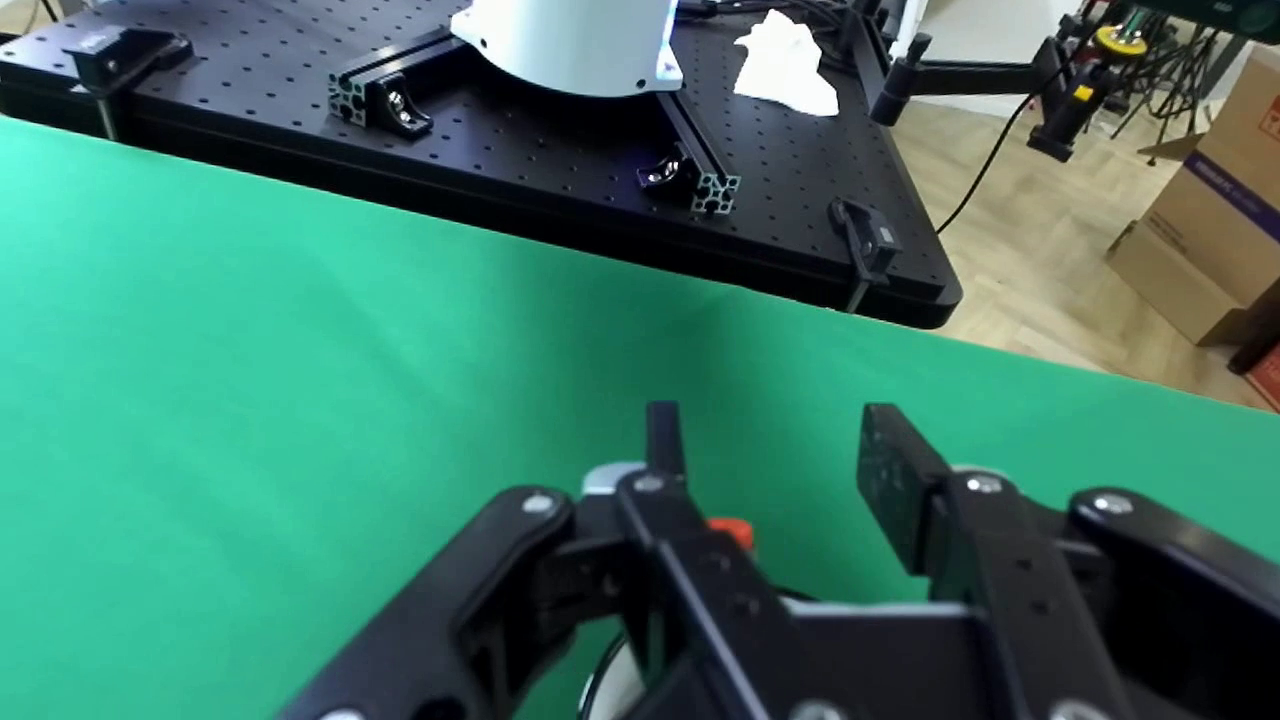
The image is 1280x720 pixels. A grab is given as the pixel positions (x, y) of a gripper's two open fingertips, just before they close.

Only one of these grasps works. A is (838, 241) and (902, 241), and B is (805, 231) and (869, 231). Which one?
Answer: A

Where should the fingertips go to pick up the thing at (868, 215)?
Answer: [[841, 247], [914, 264]]

